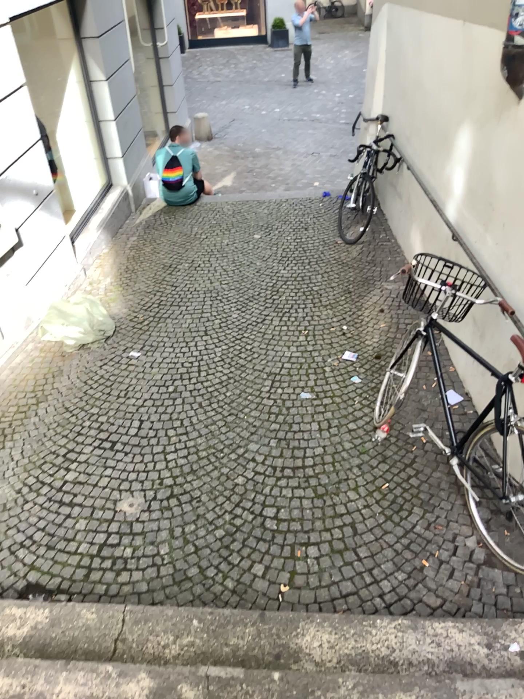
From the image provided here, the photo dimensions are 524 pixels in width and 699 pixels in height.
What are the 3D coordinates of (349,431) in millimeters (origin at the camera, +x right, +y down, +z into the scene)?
(527, 532, 3459)

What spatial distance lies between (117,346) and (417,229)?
250 cm

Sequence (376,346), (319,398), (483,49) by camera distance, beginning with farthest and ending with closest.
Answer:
(376,346)
(319,398)
(483,49)

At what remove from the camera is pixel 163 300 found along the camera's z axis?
4.90 metres

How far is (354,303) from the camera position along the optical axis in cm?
475

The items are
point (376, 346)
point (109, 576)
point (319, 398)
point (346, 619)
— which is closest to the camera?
point (346, 619)

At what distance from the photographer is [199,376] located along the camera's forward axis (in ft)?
13.1

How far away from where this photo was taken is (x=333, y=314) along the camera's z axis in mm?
4633

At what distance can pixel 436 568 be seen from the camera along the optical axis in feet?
8.69

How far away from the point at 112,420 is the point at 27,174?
196 centimetres

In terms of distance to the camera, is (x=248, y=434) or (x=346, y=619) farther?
(x=248, y=434)

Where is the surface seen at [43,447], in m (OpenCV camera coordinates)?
(-1.29, 0.63, 3.44)

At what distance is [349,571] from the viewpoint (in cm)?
266

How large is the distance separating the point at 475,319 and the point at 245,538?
1853mm

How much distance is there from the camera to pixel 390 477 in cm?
312

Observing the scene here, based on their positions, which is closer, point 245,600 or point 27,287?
point 245,600

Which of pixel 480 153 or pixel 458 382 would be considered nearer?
pixel 480 153

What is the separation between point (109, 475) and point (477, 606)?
1.97 meters

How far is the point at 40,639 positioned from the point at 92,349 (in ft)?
7.73

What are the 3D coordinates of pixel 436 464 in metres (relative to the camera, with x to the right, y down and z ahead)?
(0.96, 0.67, 3.16)

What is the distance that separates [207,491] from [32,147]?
287 centimetres

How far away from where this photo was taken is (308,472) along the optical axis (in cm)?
321

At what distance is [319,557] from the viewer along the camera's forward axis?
108 inches
